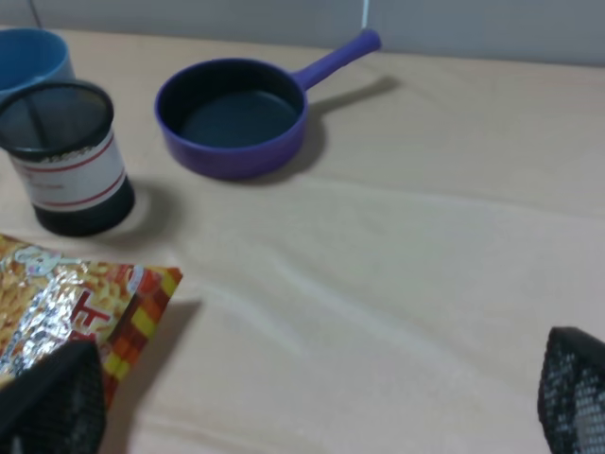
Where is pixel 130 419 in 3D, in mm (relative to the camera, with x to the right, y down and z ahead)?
(-114, 126, 381)

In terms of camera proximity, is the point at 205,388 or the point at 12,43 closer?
the point at 205,388

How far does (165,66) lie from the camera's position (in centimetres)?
64.9

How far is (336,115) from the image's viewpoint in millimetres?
593

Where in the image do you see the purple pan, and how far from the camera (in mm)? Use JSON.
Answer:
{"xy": [237, 117], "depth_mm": 583}

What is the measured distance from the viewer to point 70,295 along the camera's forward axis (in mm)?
376

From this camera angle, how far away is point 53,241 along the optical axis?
0.48 m

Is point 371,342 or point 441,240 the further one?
point 441,240

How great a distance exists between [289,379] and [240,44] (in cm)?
43.0

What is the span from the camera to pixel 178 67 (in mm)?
649

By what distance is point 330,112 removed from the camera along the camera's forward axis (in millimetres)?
598

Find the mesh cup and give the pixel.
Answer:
(66, 156)

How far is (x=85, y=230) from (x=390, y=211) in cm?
25.8

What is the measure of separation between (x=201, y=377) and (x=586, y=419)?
33.5 cm

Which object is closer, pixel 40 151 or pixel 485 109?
pixel 40 151

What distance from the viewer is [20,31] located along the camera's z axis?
59.2 centimetres

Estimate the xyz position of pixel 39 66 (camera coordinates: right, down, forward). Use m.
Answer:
(-0.282, -0.170, 0.618)

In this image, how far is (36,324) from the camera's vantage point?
36.6 centimetres
